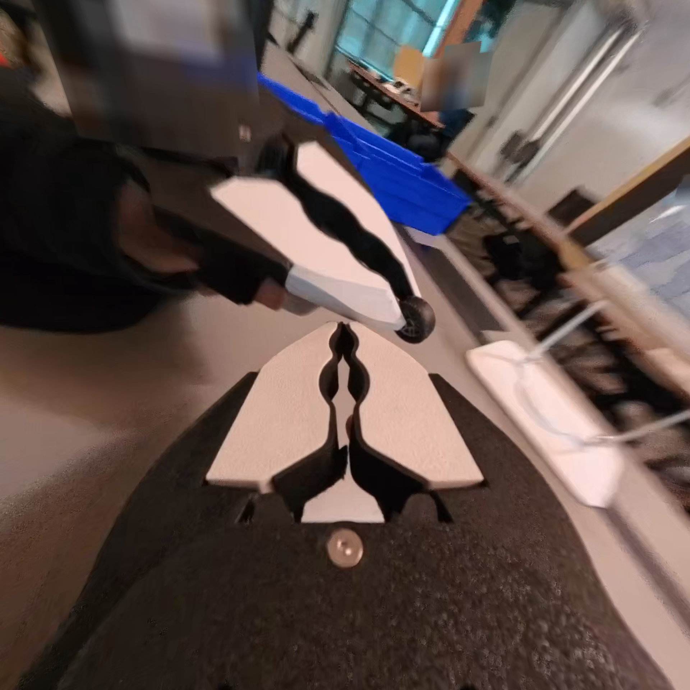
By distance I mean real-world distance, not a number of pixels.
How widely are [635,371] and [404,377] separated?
6.524 ft

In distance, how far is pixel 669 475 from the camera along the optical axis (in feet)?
6.645

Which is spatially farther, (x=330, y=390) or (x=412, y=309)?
(x=412, y=309)

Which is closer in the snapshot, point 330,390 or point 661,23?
point 330,390

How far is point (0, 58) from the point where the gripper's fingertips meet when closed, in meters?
0.602

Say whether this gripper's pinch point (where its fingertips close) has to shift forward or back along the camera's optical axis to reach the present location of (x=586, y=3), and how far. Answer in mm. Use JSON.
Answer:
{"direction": "forward", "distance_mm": 3257}

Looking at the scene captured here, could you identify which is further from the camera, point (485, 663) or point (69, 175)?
point (69, 175)

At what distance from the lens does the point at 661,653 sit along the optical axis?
0.247 m

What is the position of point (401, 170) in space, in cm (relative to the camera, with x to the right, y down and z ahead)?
(10.8, -33.2, 54.9)

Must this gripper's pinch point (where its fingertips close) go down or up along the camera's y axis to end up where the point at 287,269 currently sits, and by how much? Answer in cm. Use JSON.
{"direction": "up", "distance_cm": 2.0}

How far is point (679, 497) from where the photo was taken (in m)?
1.814

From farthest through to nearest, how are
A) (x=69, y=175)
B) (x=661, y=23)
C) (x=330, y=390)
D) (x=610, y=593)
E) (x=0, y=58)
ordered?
(x=661, y=23)
(x=0, y=58)
(x=610, y=593)
(x=69, y=175)
(x=330, y=390)

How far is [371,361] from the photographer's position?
0.332 ft

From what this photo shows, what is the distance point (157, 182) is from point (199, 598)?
0.389 feet

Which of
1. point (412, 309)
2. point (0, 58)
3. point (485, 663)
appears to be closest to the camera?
point (485, 663)

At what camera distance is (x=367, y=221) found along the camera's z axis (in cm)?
13.2

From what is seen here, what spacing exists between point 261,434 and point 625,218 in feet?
1.535

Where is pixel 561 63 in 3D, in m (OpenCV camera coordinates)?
(2.850, -3.707, 3.816)

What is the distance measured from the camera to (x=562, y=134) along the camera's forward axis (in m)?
4.087

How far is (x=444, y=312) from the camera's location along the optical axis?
0.472 m

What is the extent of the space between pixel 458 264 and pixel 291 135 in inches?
23.75

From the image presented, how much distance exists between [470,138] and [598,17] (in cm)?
171.3

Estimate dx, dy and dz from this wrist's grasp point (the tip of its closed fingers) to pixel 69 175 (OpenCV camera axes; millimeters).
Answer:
(-149, -83, 13)

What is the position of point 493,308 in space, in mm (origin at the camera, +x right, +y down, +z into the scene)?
(299, -74, 583)

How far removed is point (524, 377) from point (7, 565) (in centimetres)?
52.1

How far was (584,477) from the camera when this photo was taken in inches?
13.79

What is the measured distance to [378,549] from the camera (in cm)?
4.9
